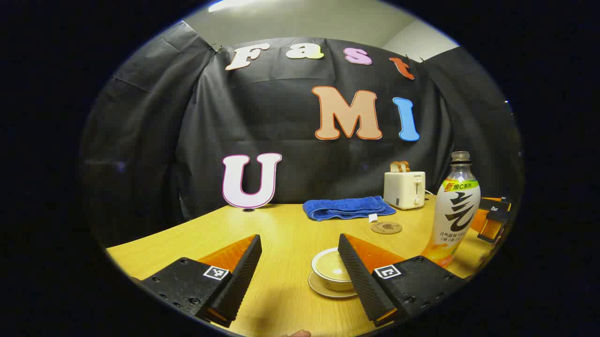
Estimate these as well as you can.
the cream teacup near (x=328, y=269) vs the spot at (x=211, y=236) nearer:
cream teacup near (x=328, y=269)
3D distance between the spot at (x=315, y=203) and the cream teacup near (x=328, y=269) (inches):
15.8
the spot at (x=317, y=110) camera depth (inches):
24.6
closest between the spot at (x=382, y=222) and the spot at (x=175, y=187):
spot at (x=382, y=222)
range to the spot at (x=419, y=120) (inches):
23.5
